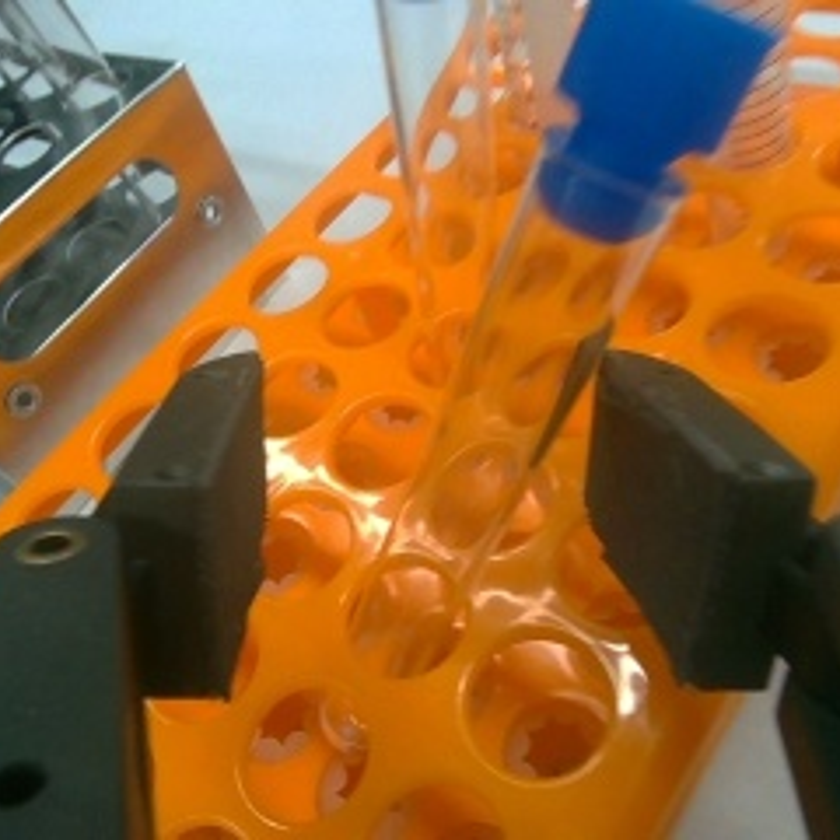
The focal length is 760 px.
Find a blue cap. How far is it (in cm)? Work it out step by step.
Location: (666, 57)
Endpoints: (560, 82), (711, 147)
Span in the image = √((711 − 560)² + (147 − 82)²) = 164 px
Physical span ≈ 1.4 cm
Depth = focal length × physical span ÷ span in the image = 760 × 1.4 ÷ 164 = 6.5 cm
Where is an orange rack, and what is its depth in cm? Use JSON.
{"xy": [540, 736], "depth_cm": 9.7}
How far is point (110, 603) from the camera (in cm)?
6.2
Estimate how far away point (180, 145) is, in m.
0.195
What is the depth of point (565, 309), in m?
0.081
